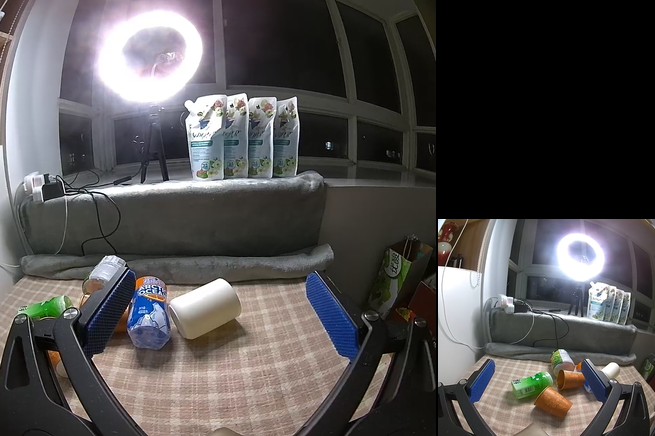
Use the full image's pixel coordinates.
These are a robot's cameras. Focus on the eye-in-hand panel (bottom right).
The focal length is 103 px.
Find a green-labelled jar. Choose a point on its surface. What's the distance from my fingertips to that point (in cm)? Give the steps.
Where the fingertips would meet: at (538, 357), depth ≈ 13.1 cm
Green-labelled jar: at (561, 361), depth ≈ 33.9 cm
Forward = object depth - fingertip depth = 33.9 - 13.1 = 20.8 cm
Right of the fingertips ≈ 8.0 cm
Down from the fingertips ≈ 7.2 cm
Straight-line distance = √(forward² + right² + down²) = √(20.8² + 8.0² + 7.2²) = 23.4 cm
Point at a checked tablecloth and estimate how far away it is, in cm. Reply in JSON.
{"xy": [507, 411], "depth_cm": 20.9}
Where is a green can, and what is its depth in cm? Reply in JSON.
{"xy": [532, 384], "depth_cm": 26.3}
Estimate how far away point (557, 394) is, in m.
0.228
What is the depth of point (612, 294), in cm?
48.0
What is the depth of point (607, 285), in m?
0.458
